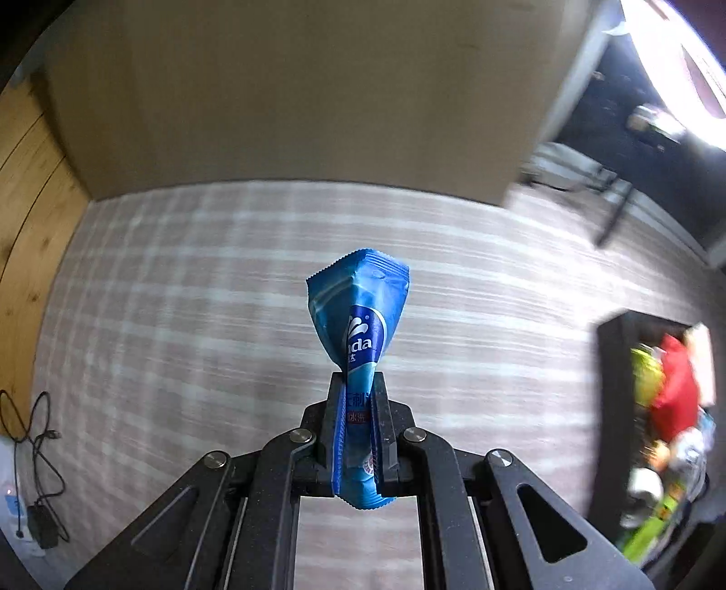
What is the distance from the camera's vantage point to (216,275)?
0.592ft

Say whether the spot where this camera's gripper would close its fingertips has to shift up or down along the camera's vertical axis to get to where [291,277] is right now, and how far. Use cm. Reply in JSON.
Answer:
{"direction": "up", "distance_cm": 5.2}

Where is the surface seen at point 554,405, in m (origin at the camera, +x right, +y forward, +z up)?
(0.142, 0.155, -0.073)

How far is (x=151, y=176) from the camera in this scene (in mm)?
205

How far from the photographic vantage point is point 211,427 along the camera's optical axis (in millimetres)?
143

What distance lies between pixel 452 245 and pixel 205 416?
0.680 ft

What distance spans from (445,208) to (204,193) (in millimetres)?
210

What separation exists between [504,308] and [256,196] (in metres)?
0.212

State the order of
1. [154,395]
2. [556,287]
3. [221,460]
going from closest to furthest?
[221,460] → [154,395] → [556,287]

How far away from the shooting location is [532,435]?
0.148 metres

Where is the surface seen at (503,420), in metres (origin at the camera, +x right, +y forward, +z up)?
(0.095, 0.152, -0.075)

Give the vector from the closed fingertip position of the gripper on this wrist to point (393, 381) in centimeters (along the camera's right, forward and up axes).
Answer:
(2.2, 3.0, -1.1)

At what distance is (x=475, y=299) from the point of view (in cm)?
18.2

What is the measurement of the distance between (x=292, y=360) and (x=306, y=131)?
0.538ft

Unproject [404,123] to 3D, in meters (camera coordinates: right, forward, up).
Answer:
(0.033, 0.169, 0.130)

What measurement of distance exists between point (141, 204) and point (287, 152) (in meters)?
0.165

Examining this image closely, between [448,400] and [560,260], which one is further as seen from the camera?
[560,260]

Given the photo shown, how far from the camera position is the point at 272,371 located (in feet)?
0.521

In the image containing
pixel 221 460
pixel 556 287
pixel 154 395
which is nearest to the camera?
pixel 221 460

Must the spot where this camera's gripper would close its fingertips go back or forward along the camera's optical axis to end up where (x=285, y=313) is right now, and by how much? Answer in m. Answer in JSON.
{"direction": "forward", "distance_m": 0.042}

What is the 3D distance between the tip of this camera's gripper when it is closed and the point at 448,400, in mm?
66

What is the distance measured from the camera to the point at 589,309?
0.185 meters

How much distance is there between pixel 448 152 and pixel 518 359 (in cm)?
16.1

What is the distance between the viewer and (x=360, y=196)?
21.1 centimetres

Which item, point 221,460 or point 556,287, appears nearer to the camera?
point 221,460

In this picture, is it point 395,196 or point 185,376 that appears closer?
point 185,376

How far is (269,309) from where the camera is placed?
0.173m
